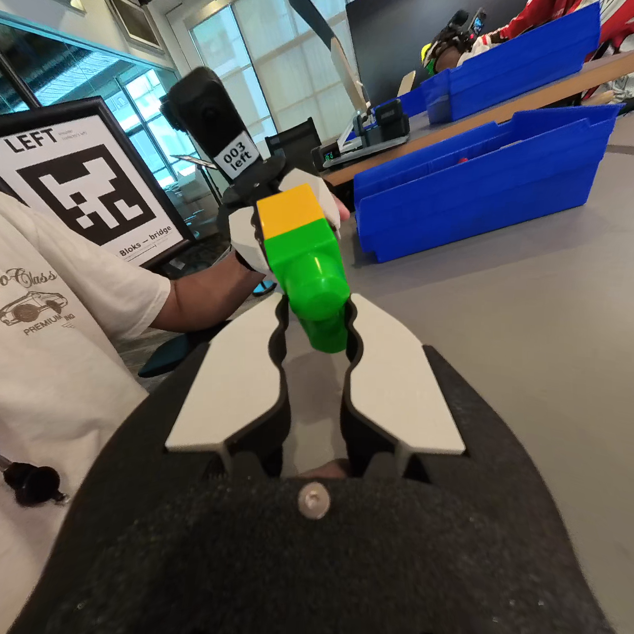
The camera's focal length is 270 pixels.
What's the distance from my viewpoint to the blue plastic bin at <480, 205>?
around 34.3 cm
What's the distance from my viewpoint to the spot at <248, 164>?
around 27.1 cm
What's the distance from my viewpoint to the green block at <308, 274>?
around 11.1 cm
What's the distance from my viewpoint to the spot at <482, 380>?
around 20.0 cm
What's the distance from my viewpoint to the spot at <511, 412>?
around 17.5 cm
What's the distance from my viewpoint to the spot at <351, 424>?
around 7.1 cm
